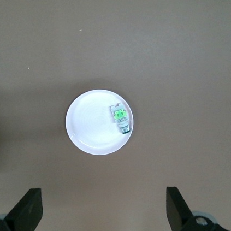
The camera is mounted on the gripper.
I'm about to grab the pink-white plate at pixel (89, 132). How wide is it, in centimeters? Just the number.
18.5
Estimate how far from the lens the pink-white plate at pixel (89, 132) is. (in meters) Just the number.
0.593
